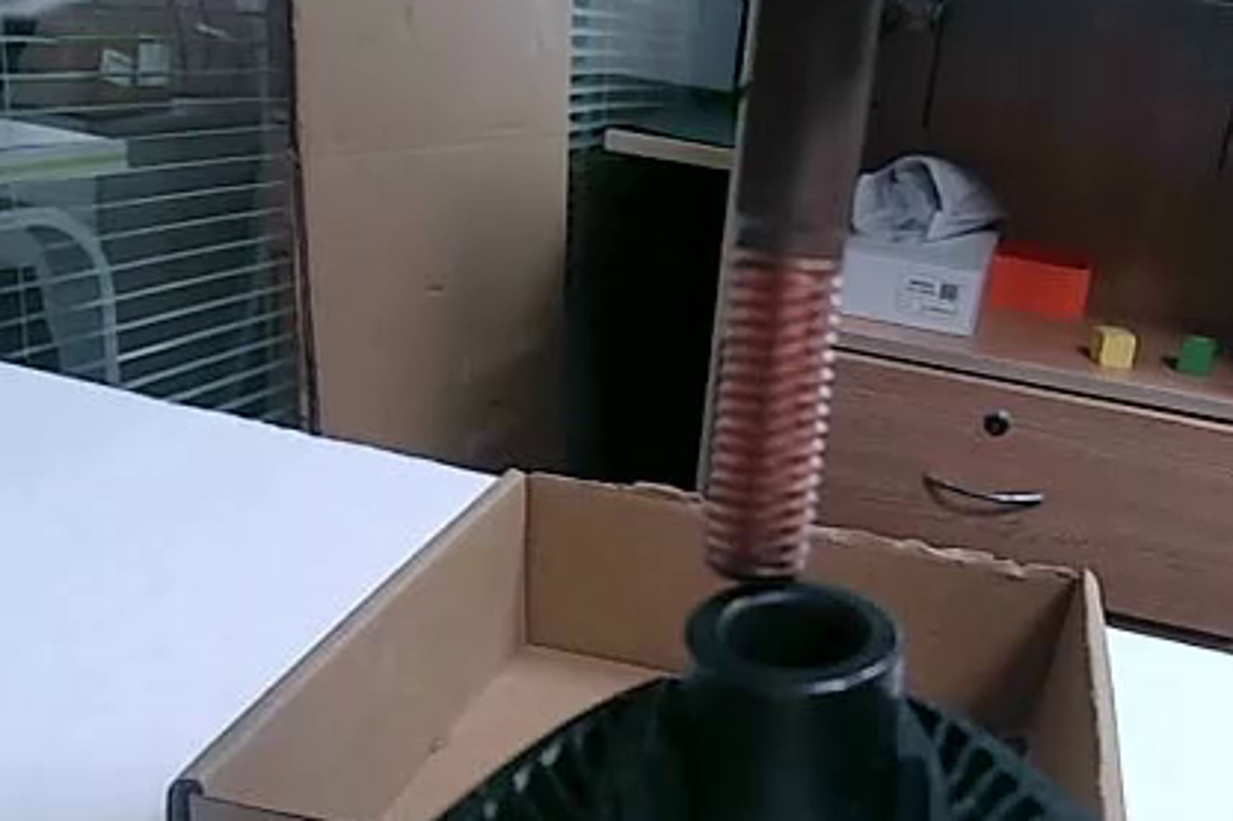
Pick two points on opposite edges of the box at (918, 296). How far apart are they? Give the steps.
Physical size ≈ 6.8 cm
Edge pixels: (918, 244), (918, 327)
Size in the image = 327 - 244 = 83 px
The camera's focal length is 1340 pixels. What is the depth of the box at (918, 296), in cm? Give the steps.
Distance = focal length × physical size / size in the image = 1340 × 6.8 / 83 = 109.8 cm
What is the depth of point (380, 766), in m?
0.271
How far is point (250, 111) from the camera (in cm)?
89.5
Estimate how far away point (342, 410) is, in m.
1.020
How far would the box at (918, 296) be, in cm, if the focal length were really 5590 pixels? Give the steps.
Distance = focal length × physical size / size in the image = 5590 × 6.8 / 83 = 458.0 cm
